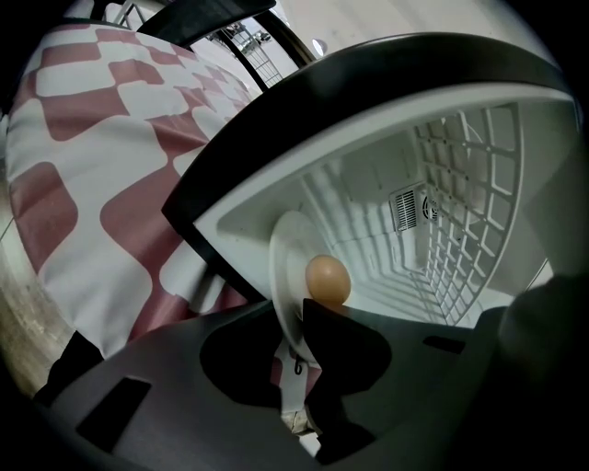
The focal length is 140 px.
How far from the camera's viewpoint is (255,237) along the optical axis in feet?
0.33

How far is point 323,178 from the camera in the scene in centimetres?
23.2

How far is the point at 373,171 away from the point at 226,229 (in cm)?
24.4

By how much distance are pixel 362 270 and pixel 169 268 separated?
382 millimetres

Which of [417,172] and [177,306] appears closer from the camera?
[177,306]

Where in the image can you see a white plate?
[285, 263]

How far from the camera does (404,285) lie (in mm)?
284

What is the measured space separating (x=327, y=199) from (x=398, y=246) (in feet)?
0.69

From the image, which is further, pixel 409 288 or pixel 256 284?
pixel 409 288

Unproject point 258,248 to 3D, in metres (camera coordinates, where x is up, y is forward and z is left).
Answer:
(-0.011, 0.102, 0.027)

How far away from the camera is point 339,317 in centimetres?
6.7

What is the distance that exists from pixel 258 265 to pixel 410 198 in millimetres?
297

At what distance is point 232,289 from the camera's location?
119 mm

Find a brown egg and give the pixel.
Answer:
[327, 280]

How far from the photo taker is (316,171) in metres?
0.23

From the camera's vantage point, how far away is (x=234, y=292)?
119 mm

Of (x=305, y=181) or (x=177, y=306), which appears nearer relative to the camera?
(x=177, y=306)

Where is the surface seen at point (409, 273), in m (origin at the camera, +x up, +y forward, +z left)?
(-0.105, 0.299, -0.305)

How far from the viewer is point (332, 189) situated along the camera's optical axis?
0.790 feet
